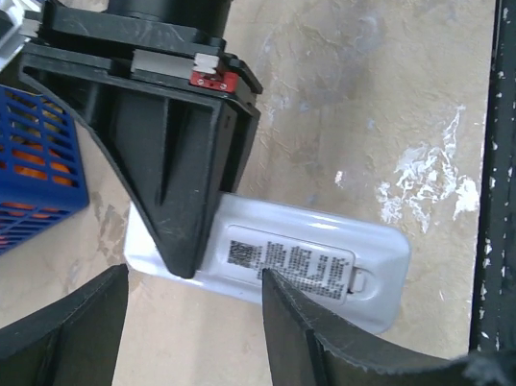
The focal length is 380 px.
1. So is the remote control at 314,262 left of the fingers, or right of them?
right
